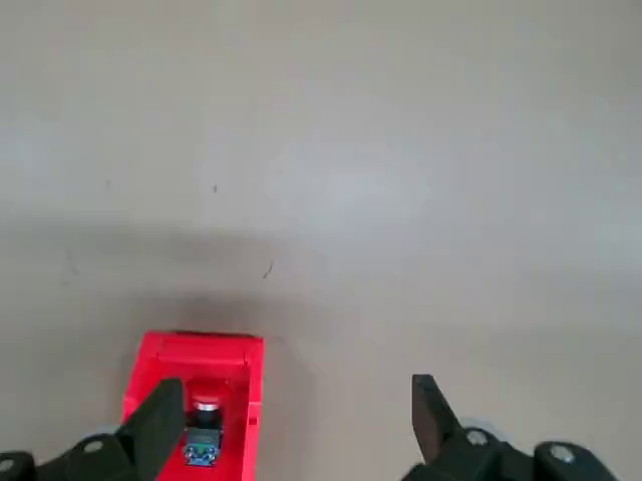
how far till the fingertips are even with the red box at (162, 367)
Reply in plain English.
7.9 inches along the approach axis.
relative position of the red-topped bottle at (204, 431) wrt fingertips in gripper coords
Reply in plain English.
Go 4.5 inches to the left, 6.5 inches down and 8.7 inches forward.
Figure out whether the red box at (162, 367) lies left or right of the hand. Reply in plain English.
Looks like left.
